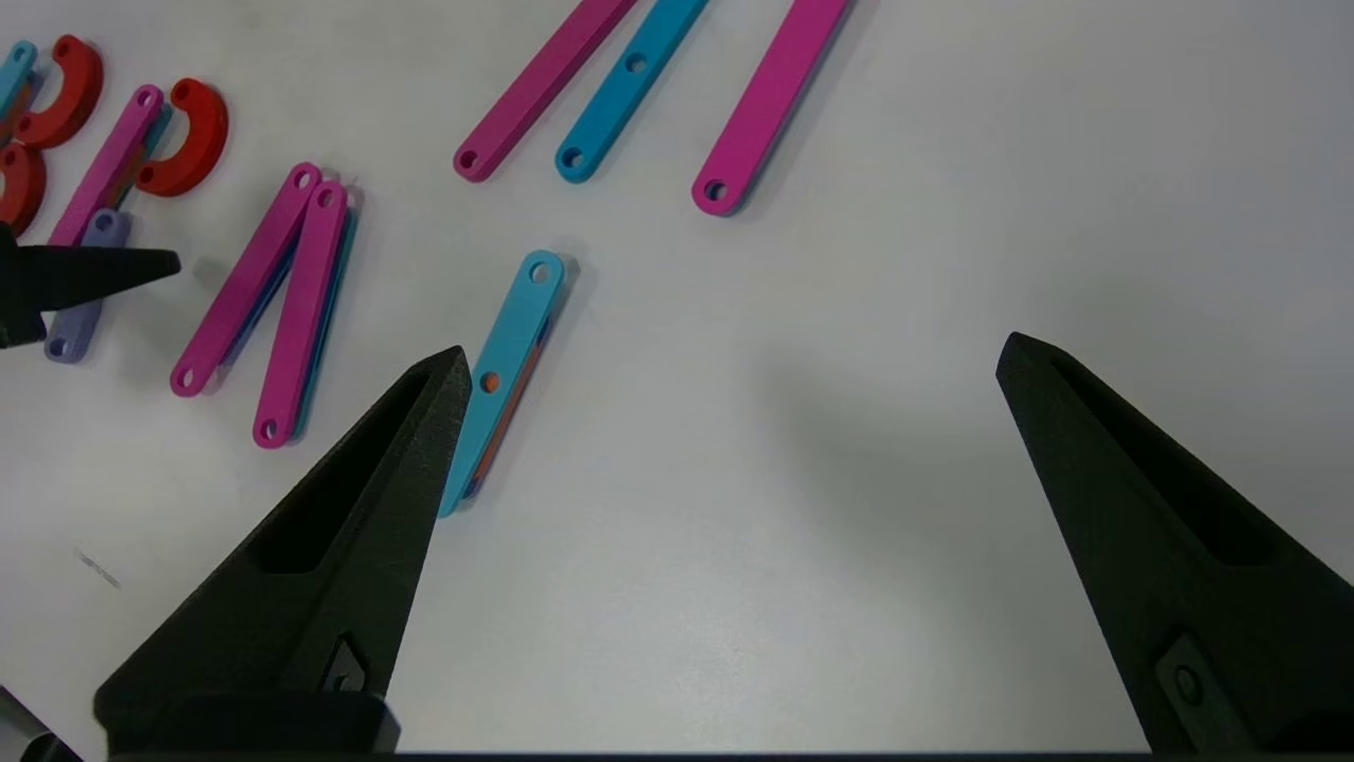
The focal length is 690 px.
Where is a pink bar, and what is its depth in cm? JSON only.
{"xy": [745, 144], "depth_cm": 27.3}
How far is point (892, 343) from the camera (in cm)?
25.5
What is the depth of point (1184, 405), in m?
0.226
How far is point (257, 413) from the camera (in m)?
0.315
